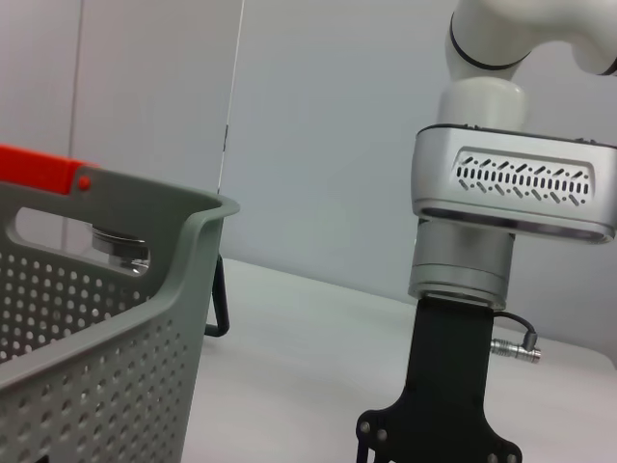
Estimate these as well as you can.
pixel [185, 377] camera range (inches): 12.5
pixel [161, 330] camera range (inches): 10.8
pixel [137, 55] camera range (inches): 25.6
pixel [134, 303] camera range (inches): 14.8
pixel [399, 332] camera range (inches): 28.7
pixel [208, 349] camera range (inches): 23.3
